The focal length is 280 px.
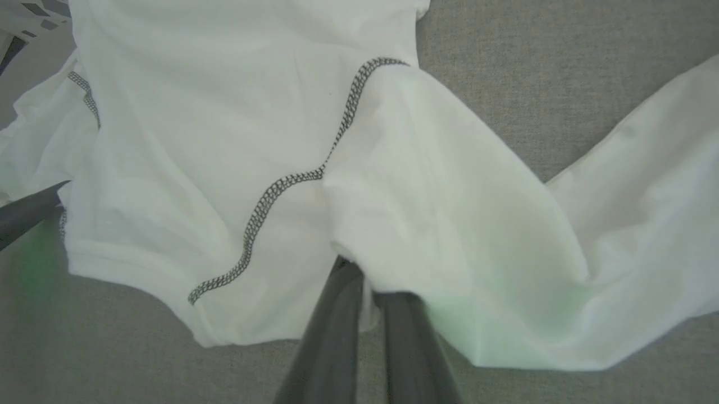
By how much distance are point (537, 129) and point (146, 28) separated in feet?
0.902

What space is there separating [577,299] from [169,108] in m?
0.252

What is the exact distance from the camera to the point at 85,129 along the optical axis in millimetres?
216

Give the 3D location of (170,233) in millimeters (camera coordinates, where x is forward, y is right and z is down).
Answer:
(160, -111, 19)

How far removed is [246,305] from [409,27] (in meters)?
0.171

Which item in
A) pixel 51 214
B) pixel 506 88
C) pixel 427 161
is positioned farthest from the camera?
pixel 51 214

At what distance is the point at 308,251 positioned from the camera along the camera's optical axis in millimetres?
135

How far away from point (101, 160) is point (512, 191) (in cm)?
24.0

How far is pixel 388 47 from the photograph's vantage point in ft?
0.477

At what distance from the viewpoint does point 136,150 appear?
18.1 cm

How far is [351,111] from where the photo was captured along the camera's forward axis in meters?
0.132

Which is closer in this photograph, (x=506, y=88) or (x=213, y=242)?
(x=506, y=88)

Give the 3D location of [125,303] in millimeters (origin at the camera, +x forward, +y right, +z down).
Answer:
(173, -151, 66)

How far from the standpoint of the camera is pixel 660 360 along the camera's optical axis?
0.097m

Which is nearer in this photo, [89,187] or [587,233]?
[587,233]

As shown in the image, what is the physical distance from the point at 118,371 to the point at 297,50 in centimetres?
22.6

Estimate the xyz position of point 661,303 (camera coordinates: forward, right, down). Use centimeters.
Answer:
(9.9, 11.4, 3.9)

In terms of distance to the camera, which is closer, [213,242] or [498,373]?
[498,373]

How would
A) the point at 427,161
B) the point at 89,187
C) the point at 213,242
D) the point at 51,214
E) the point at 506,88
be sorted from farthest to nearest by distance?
the point at 51,214 > the point at 89,187 > the point at 213,242 > the point at 506,88 > the point at 427,161

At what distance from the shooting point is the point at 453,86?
0.144 meters

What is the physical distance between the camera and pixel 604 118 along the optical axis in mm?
121

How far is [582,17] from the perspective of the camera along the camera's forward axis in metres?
0.137

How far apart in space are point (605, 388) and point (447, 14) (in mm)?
194
